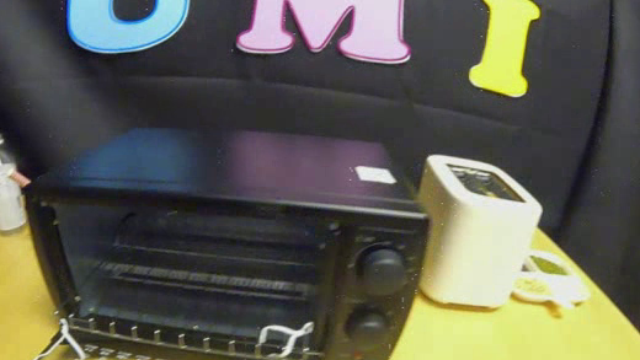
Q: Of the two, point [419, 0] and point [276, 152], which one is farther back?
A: point [419, 0]
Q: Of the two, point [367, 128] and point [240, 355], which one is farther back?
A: point [367, 128]
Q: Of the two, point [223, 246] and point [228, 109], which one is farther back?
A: point [228, 109]
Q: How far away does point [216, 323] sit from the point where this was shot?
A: 35.9 cm
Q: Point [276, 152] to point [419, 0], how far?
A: 62.9 cm
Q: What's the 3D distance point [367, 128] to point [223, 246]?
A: 50.6 cm
